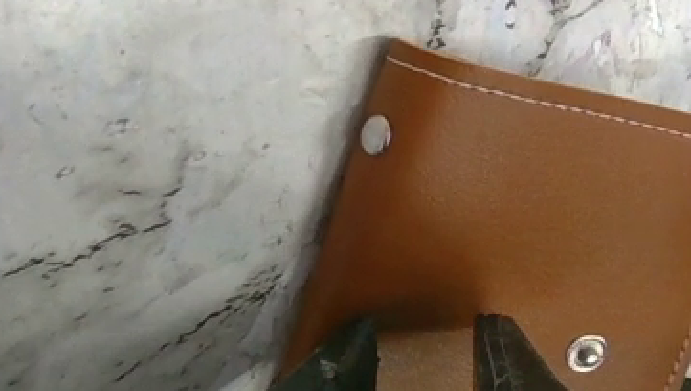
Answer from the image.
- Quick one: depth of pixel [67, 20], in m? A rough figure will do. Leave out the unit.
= 0.10
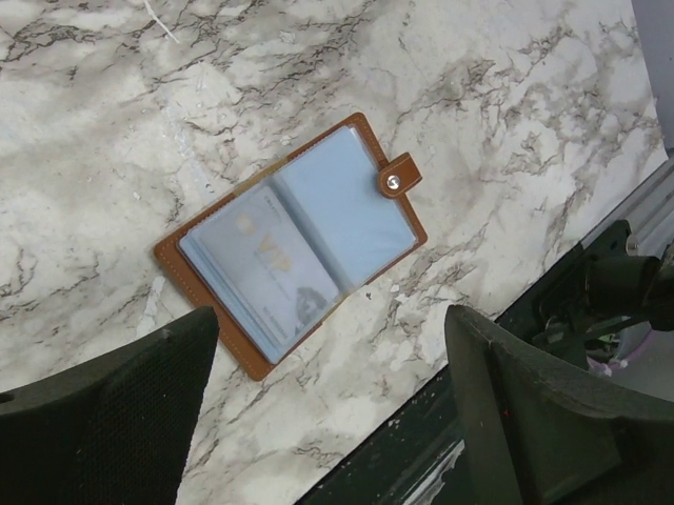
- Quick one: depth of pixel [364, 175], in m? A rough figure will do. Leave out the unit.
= 0.30
